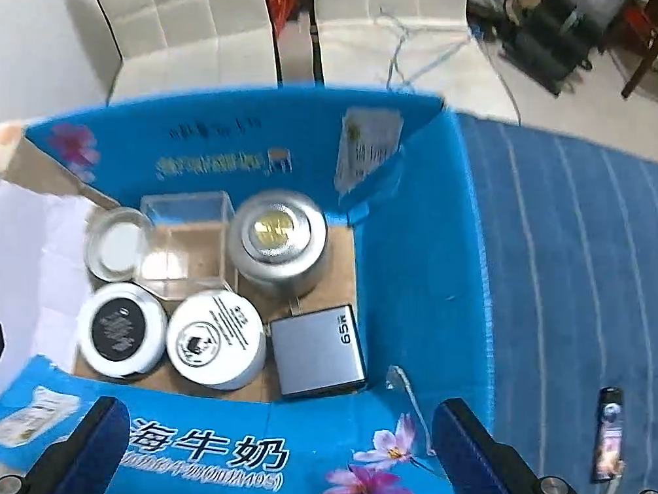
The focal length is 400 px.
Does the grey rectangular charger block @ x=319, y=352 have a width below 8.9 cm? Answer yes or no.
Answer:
yes
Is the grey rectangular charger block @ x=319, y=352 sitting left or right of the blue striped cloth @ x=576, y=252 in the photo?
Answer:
left
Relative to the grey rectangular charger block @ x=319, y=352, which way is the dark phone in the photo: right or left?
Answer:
right
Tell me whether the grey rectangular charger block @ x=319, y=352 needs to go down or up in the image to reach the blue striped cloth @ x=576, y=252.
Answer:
up
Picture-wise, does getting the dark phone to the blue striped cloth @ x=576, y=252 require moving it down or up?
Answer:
up
